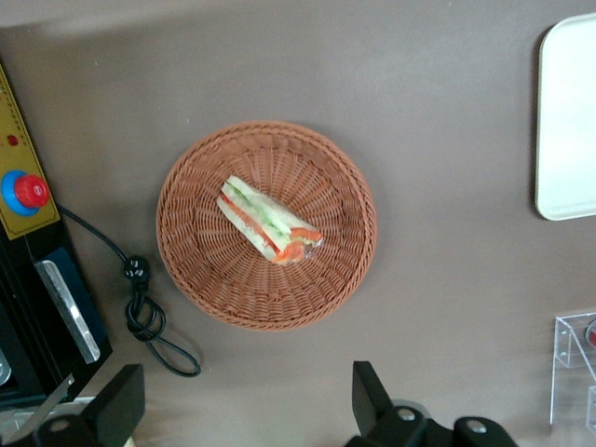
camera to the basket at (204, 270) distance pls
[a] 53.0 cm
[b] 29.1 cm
[a] 53.0 cm
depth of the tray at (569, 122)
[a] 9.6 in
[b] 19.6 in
[b] 19.6 in
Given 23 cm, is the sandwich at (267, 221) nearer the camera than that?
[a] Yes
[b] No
[b] No
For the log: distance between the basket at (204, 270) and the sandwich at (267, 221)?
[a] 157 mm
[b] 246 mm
[a] 157 mm
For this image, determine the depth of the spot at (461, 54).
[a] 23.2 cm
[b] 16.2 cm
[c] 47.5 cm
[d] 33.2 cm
[c] 47.5 cm
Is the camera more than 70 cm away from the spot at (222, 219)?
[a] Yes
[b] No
[b] No
